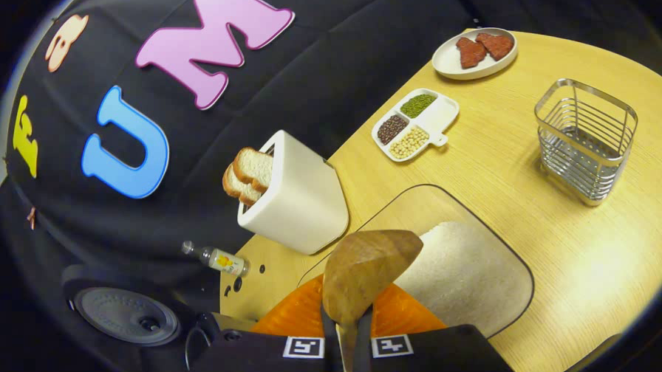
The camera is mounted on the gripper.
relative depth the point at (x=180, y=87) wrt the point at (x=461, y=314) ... 27cm
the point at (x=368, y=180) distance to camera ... 44cm
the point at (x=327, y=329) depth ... 8cm
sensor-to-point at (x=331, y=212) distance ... 37cm
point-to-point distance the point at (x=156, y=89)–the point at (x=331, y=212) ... 55cm
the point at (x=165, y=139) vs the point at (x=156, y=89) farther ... the point at (x=165, y=139)
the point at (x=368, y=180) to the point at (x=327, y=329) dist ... 38cm
